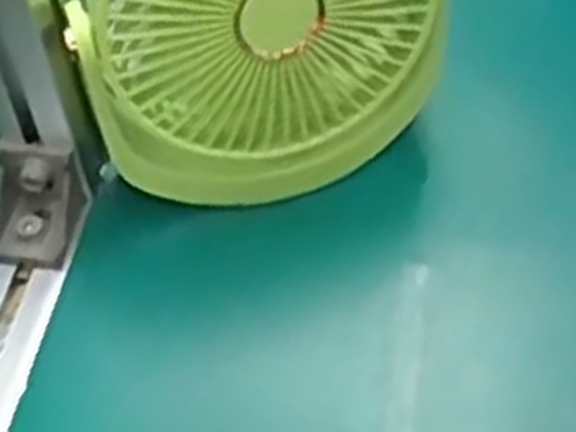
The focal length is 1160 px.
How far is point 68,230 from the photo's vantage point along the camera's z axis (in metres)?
0.54

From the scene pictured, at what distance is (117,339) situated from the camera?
0.59m

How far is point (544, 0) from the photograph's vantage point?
690 millimetres

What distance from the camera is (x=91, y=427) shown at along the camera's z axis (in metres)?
0.59

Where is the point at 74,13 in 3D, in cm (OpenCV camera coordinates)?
(-8.7, -8.3, 47.4)

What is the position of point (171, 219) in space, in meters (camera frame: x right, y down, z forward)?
(-0.056, 0.001, 0.564)

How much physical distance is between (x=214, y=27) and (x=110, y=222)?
0.14 meters

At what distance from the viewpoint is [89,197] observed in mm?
559

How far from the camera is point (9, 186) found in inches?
21.36

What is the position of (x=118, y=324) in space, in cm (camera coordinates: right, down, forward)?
(-8.4, 5.3, 58.5)

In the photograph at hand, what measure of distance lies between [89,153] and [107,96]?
6.4 cm

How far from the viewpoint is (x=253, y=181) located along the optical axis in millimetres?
539

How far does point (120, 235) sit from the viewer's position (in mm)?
568

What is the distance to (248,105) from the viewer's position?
518mm
